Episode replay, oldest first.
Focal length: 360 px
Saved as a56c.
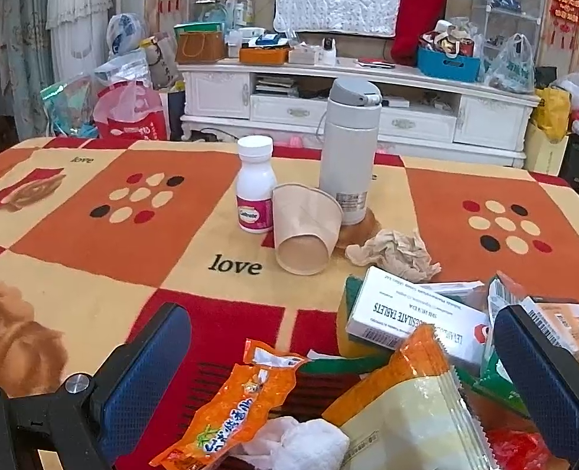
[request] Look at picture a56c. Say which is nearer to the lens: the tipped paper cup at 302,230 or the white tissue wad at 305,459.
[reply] The white tissue wad.
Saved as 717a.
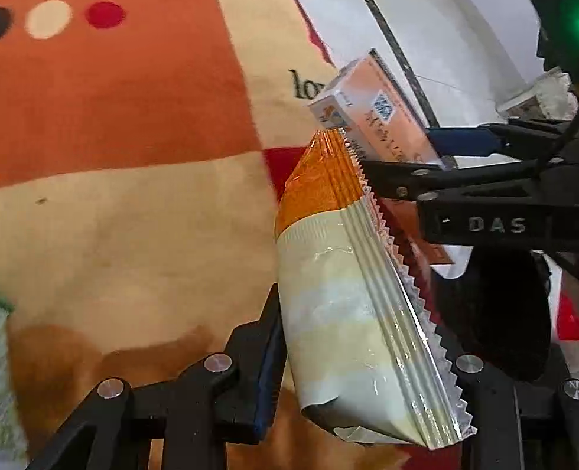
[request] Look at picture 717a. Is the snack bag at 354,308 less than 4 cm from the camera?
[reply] Nope.
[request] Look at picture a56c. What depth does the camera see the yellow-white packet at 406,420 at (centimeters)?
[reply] Approximately 14.8 cm.
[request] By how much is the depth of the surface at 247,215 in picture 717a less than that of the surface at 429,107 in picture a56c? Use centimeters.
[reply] 151.2 cm.
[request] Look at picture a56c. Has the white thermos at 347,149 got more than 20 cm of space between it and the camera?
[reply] Yep.
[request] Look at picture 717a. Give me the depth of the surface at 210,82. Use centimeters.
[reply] Approximately 22.6 cm.
